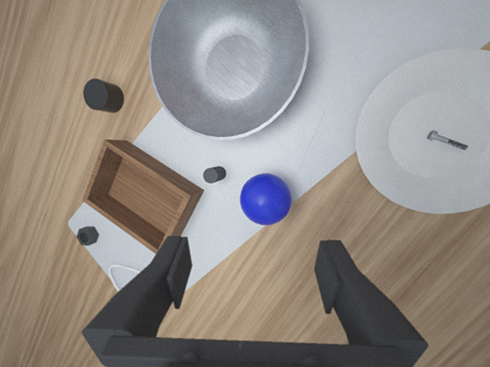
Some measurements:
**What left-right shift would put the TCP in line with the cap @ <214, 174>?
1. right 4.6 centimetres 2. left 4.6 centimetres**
2.

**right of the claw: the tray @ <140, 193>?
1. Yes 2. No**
2.

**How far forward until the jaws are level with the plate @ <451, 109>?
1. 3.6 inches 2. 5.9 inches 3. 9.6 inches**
2.

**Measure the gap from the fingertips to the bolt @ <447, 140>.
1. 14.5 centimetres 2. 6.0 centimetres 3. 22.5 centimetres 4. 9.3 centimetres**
3.

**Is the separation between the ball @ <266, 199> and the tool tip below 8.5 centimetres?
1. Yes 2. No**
2.

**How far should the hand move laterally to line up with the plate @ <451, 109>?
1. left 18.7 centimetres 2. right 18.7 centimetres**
2.

